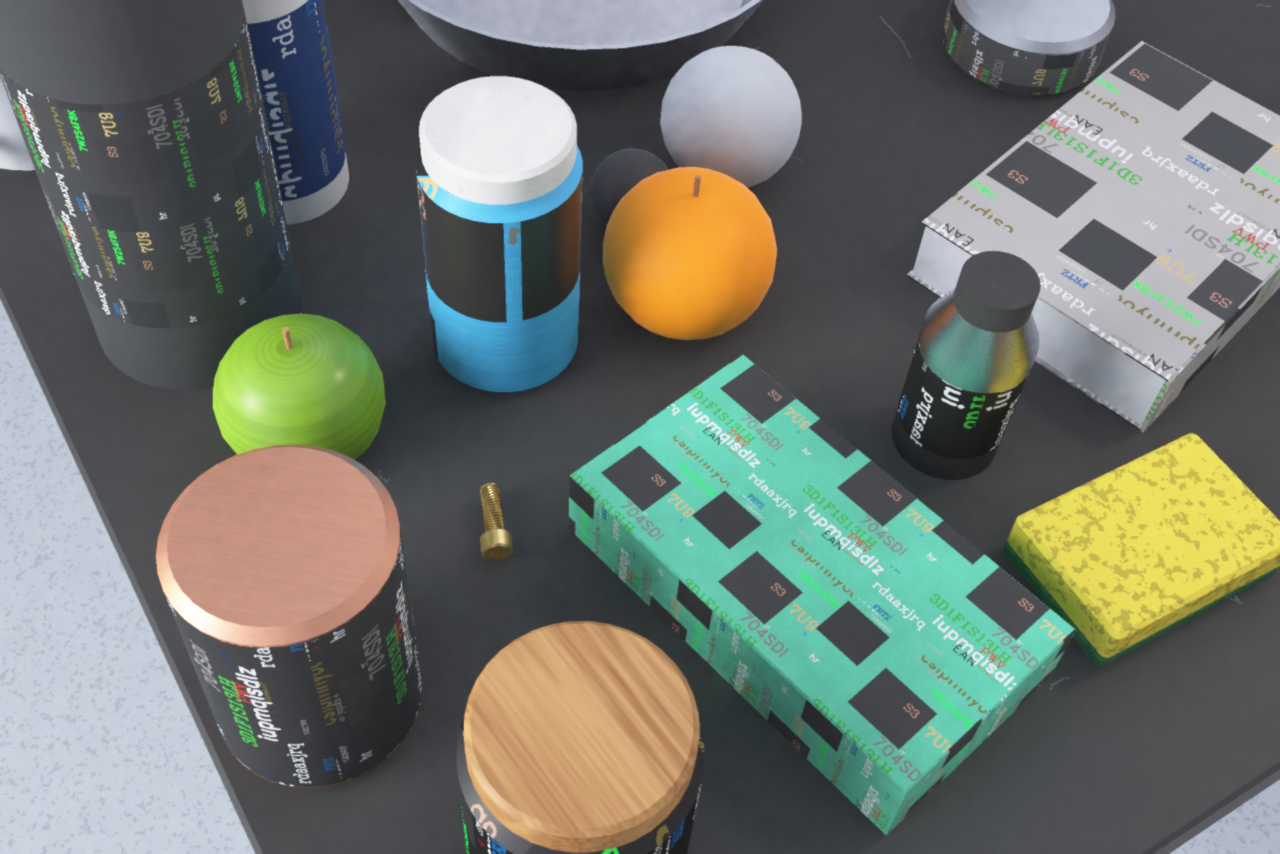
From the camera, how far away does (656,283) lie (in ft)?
1.977

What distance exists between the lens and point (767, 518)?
547 mm

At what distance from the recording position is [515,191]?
1.743 ft

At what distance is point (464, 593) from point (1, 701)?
1.155 m

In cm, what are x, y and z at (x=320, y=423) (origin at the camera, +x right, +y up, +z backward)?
(-12.1, 0.1, -55.2)

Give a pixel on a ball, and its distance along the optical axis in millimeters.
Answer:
[732,114], 658 millimeters

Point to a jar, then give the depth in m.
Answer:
[501, 231], 0.543 m

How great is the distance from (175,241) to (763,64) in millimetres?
277

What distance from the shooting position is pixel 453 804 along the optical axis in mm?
513

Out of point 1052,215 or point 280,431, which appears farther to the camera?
point 1052,215

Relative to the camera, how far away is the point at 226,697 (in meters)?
0.465

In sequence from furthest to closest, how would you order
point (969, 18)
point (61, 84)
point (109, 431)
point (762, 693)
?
point (969, 18) → point (109, 431) → point (762, 693) → point (61, 84)

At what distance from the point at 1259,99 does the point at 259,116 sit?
0.524m

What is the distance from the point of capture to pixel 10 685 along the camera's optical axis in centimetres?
153.7

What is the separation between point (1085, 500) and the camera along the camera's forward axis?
0.577 meters

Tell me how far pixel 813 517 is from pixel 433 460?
0.161 meters

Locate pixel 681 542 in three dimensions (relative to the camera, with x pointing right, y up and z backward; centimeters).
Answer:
(1.5, -4.3, -53.9)

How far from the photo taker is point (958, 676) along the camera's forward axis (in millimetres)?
511

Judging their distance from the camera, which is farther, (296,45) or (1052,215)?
(1052,215)
